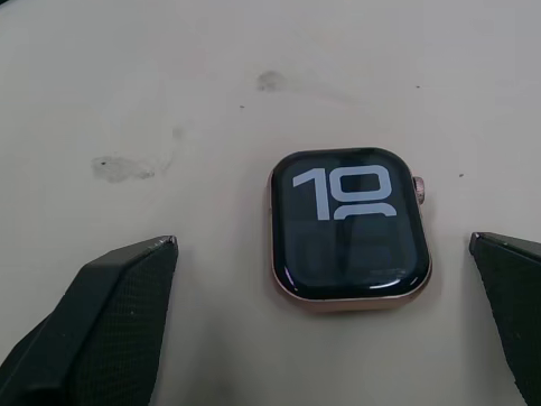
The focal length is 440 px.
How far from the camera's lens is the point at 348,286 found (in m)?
0.086

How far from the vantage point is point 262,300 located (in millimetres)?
97

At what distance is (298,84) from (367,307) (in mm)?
71

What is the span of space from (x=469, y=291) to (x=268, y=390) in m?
0.049

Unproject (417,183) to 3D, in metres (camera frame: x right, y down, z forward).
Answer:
(0.036, -0.005, 0.108)

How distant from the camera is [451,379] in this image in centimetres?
8.6

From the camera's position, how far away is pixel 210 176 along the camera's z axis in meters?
0.115

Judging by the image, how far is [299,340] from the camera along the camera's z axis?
0.092 m

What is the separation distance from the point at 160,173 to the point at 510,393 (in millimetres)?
93

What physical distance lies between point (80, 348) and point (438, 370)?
0.067m

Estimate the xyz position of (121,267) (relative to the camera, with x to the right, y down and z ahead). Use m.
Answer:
(-0.026, 0.011, 0.078)

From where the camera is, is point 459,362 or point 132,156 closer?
point 459,362

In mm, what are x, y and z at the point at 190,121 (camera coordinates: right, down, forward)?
(-22, -23, 126)

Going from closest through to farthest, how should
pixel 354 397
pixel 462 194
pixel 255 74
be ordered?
pixel 354 397
pixel 462 194
pixel 255 74

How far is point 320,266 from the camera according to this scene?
0.089 meters

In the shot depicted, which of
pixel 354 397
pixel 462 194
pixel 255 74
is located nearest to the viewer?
pixel 354 397

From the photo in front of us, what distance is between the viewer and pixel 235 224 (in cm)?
10.7

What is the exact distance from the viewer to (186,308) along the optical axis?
0.317ft

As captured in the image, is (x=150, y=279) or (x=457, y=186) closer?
(x=150, y=279)

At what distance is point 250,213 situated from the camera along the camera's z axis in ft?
0.356

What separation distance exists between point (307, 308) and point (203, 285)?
0.024 metres

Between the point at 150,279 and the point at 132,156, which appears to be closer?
the point at 150,279
